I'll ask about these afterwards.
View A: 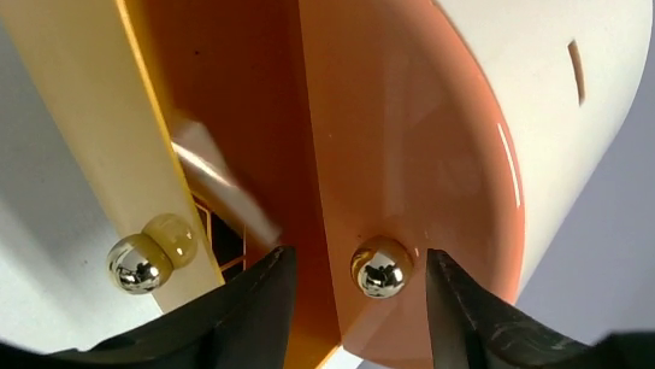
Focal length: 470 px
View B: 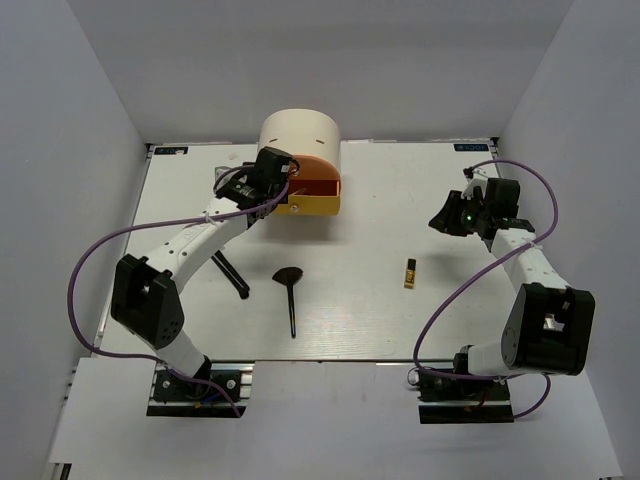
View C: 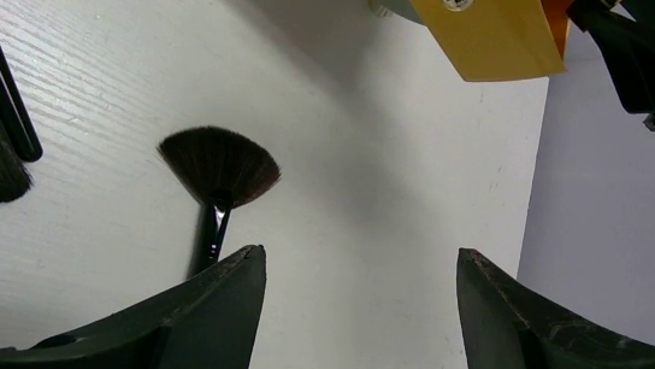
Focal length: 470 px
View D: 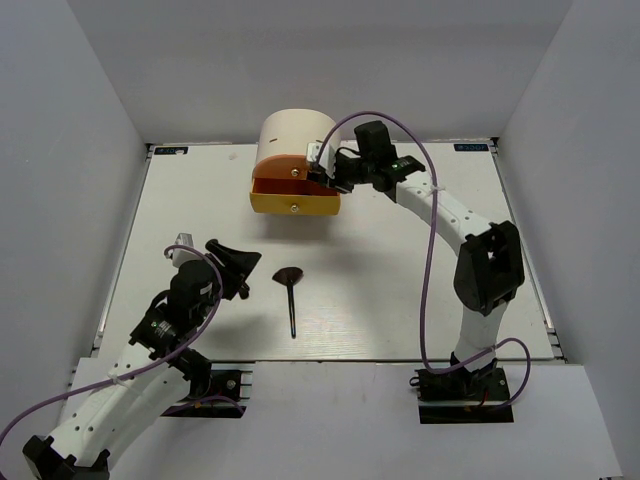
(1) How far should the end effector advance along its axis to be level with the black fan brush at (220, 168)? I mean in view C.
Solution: ~126 mm.
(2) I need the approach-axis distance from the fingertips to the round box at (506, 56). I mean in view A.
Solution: ~34 mm.
